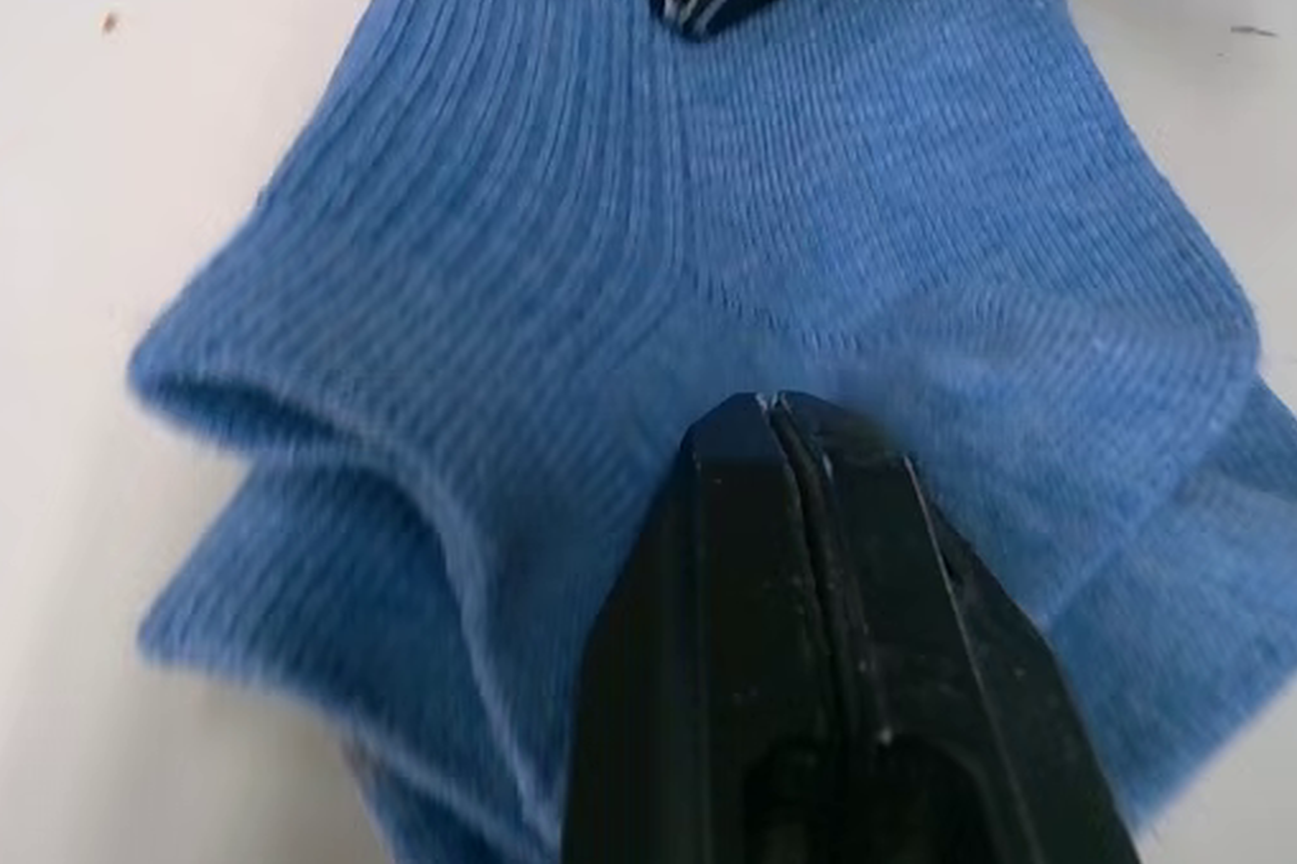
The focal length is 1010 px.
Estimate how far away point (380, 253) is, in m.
0.091
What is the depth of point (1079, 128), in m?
0.113
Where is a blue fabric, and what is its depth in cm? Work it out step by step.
Pixel: (554, 225)
Opposite edges: (252, 470), (1233, 279)
Apparent span = √((1233 − 252)² + (470 − 279)²) = 999 px
True span ≈ 9.7 cm
Distance from the camera = focal length × true span ÷ apparent span = 1010 × 9.7 ÷ 999 = 9.8 cm
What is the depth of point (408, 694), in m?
0.074
